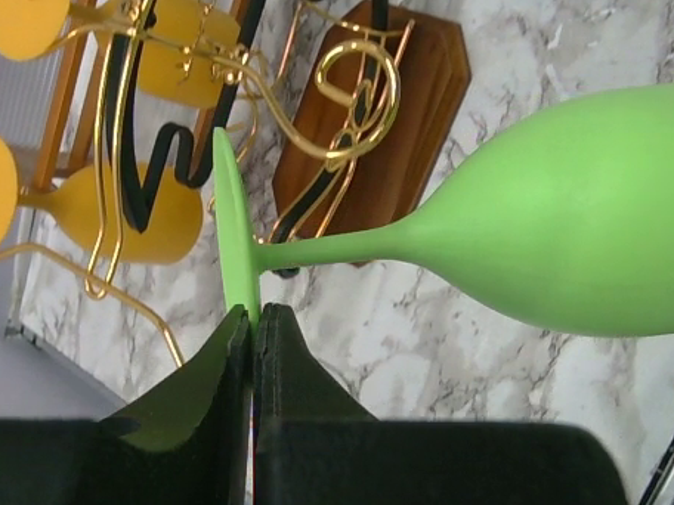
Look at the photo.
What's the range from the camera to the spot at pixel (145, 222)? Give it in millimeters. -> 305 millimeters
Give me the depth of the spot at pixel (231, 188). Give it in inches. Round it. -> 6 inches
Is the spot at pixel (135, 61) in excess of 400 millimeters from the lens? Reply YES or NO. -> NO
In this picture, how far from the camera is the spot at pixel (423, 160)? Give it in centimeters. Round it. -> 48 centimeters
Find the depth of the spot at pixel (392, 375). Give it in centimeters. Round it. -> 51 centimeters
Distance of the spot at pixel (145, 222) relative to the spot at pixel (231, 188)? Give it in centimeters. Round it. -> 17 centimeters
